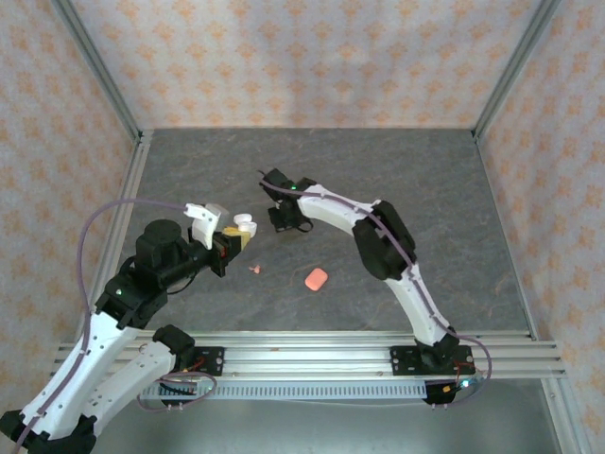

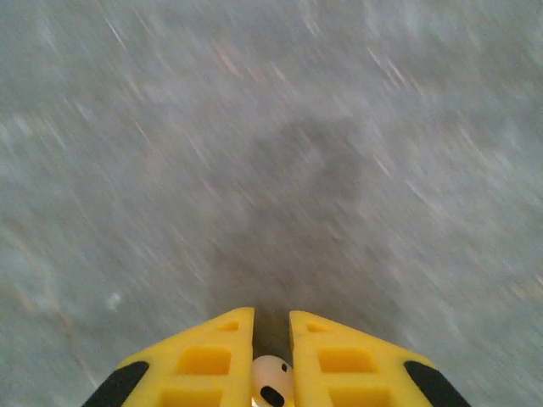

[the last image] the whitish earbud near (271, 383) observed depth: 3.2 in.
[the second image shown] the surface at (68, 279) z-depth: 3.9 in.
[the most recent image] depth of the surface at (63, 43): 3.5 in.
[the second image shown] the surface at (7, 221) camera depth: 3.9 in.
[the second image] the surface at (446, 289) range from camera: 3.5 in.
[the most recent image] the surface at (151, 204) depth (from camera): 3.7 in.
